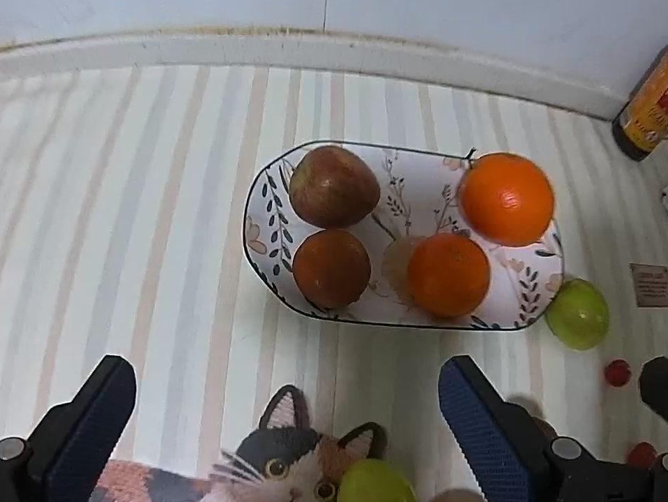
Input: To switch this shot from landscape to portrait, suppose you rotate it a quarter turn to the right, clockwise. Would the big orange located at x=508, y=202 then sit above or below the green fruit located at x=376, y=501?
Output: below
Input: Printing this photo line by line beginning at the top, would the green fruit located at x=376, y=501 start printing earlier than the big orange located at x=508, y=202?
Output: no
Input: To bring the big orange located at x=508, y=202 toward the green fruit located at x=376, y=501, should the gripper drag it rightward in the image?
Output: no
